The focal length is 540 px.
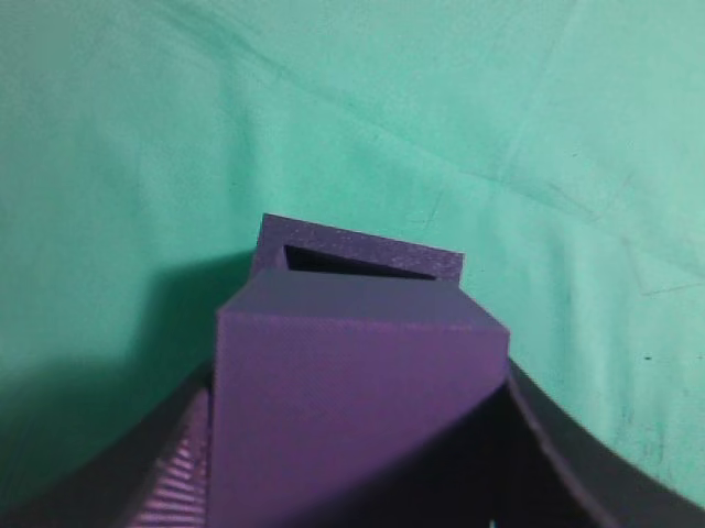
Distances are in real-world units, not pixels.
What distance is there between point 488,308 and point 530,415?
0.20 m

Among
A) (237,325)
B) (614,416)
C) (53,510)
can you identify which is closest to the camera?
(53,510)

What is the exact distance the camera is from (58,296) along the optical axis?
300mm

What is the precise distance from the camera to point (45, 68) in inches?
12.72

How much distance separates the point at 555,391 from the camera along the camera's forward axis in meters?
0.27

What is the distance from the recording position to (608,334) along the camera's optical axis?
279mm

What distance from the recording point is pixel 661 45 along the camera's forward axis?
302 mm

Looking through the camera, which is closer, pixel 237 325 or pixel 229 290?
pixel 237 325

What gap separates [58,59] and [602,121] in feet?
1.03

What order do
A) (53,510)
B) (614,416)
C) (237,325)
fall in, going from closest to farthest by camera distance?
(53,510)
(237,325)
(614,416)

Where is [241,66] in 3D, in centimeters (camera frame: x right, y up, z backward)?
(-6.5, 10.3, -31.3)

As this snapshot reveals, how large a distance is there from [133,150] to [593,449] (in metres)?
0.29

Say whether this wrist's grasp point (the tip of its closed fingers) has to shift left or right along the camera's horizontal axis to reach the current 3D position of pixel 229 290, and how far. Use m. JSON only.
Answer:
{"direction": "left", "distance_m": 0.066}

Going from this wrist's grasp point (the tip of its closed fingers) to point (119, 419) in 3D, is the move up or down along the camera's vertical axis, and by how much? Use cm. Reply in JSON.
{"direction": "down", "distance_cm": 6.8}

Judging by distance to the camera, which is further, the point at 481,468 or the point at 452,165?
the point at 452,165

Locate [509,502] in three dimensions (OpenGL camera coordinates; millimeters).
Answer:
(28, -46, -98)

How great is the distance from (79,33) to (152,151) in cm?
9.0

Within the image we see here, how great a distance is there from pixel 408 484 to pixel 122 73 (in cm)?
29.8

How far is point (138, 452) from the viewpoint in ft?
0.26

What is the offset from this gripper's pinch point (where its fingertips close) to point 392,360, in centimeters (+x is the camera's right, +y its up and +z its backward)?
(0.8, 0.4, 2.3)

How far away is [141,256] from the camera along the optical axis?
0.974 ft

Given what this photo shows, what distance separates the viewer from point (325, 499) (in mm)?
101

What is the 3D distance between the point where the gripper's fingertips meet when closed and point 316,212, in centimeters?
17.6

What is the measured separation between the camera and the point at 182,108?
1.017ft

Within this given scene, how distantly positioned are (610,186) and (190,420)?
0.27 metres

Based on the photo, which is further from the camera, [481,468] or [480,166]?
[480,166]

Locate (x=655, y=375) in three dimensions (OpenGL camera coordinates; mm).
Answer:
(150, -66, -272)
